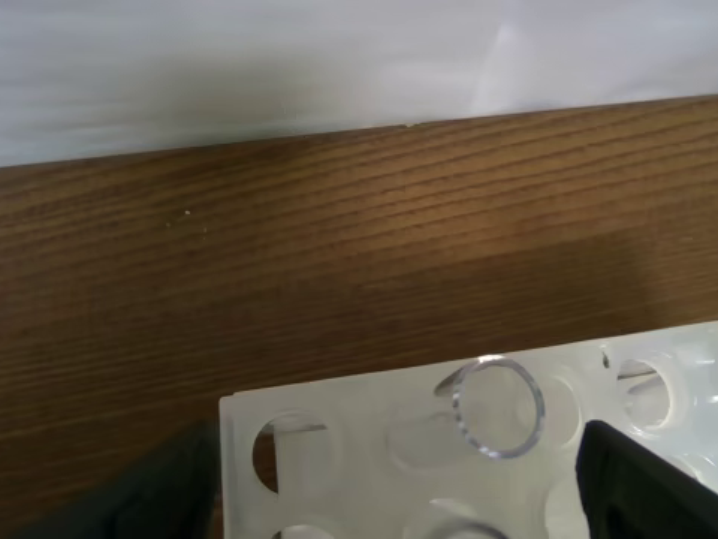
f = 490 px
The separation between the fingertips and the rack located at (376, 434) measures 1.5 centimeters.
